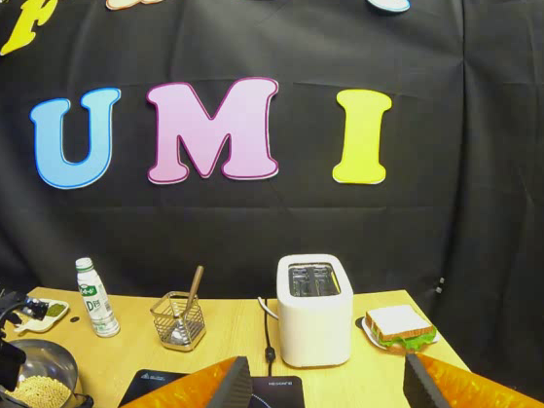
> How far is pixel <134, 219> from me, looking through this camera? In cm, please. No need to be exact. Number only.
92
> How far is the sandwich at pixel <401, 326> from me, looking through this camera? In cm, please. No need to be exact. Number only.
52
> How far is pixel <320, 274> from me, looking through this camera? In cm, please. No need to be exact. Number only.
61
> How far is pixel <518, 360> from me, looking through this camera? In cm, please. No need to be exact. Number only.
65
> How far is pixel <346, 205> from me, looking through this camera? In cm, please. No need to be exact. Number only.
95
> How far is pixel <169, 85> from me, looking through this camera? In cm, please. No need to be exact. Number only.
85
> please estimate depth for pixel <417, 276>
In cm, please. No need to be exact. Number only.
102
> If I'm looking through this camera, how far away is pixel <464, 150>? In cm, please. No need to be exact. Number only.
94
